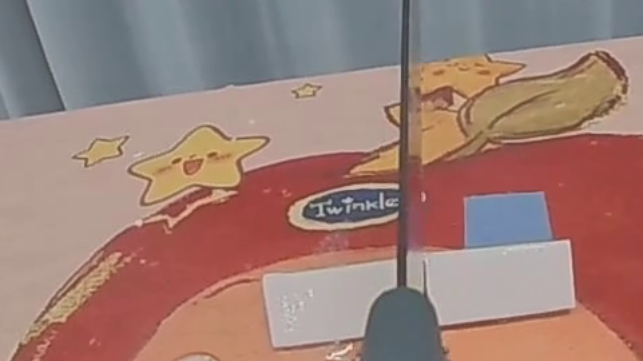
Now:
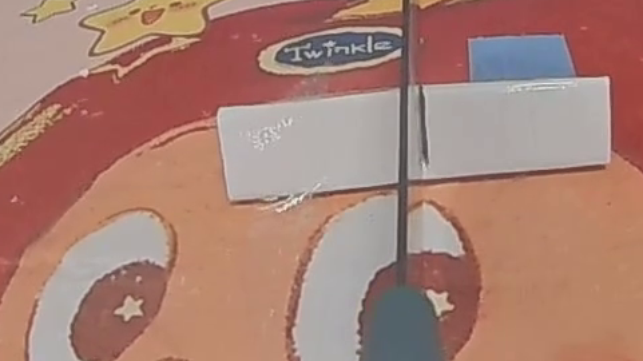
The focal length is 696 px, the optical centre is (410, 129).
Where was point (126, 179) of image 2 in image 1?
[185, 326]
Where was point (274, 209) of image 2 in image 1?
[309, 354]
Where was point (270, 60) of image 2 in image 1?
[298, 215]
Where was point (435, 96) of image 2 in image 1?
[435, 257]
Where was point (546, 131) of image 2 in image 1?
[523, 284]
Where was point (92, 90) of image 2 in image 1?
[147, 239]
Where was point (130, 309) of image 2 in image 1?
out of view
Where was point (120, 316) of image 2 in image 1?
out of view
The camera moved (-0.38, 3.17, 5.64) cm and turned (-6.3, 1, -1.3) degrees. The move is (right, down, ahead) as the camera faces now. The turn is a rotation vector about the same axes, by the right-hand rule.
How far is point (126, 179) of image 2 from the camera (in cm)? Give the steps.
In image 1: (185, 326)
Lens distortion: too large to triangulate
Depth ≈ 22.4 cm
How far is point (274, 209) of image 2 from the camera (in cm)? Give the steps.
In image 1: (309, 354)
Lens distortion: too large to triangulate
Depth ≈ 20.3 cm
